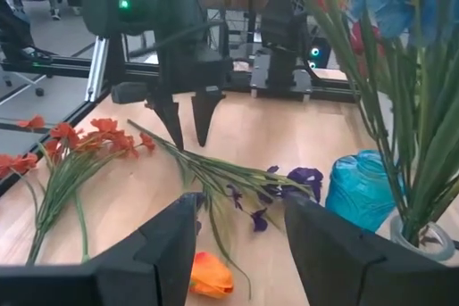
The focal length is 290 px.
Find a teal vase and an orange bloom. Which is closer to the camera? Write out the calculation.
Teal vase: pixel (359, 200), depth ≈ 27.2 cm
Orange bloom: pixel (211, 277), depth ≈ 24.3 cm
Comparison: 24.3 < 27.2
Closer: orange bloom
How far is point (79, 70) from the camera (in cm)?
64.6
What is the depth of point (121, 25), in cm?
29.6
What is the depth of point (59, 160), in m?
0.377
